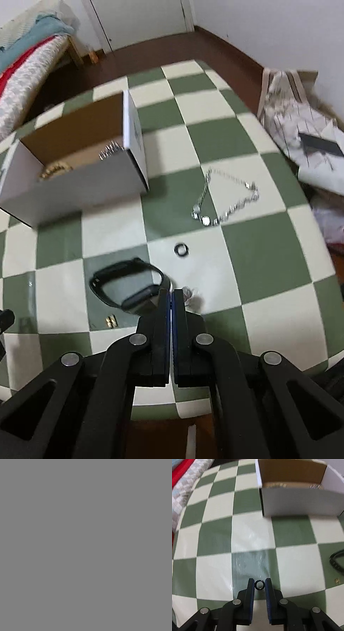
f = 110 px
1. From the camera, how far is the open white box seen at (301, 505)?
(1) 27.3cm (2) 74.9cm (3) 16.4cm (4) 45.2cm
3
2. Please compare the surface at (190, 578) and the surface at (179, 496) and say which is nearer to the camera.
(1) the surface at (179, 496) (2) the surface at (190, 578)
2
3. distance the surface at (179, 496) and the checkered table seen at (216, 543)
(1) 28.8cm (2) 43.4cm
1
4. Is the camera more than 28cm away from the checkered table seen at (216, 543)?
(1) No (2) Yes
1
5. Tell me the distance from the camera to the surface at (269, 477).
(1) 22.2cm (2) 43.8cm
1
